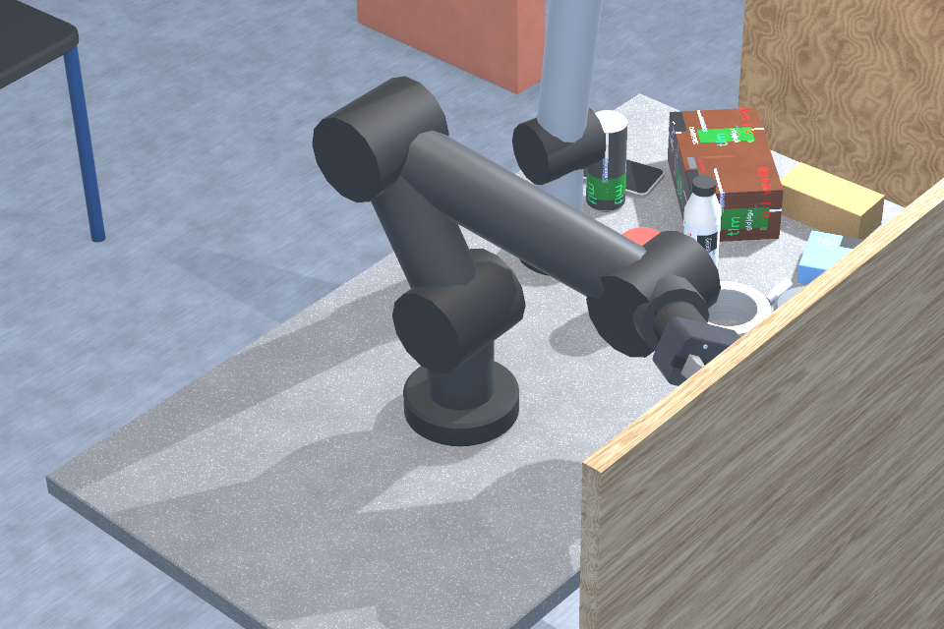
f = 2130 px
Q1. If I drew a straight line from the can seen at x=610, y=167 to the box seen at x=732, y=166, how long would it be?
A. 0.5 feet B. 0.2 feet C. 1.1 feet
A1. A. 0.5 feet

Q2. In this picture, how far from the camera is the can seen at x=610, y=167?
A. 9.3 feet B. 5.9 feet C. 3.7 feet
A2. A. 9.3 feet

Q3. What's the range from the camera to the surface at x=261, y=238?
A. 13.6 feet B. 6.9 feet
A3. A. 13.6 feet

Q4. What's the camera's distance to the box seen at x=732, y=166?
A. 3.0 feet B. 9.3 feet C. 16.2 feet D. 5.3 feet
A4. B. 9.3 feet

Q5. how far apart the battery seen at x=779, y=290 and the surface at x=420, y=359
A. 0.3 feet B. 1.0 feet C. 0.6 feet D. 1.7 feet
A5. D. 1.7 feet

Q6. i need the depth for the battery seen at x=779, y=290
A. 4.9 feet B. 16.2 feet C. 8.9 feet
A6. C. 8.9 feet

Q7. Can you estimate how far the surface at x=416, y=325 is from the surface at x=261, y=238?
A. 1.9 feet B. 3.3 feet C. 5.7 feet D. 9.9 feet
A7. C. 5.7 feet

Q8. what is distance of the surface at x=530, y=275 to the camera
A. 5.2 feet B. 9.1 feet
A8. B. 9.1 feet

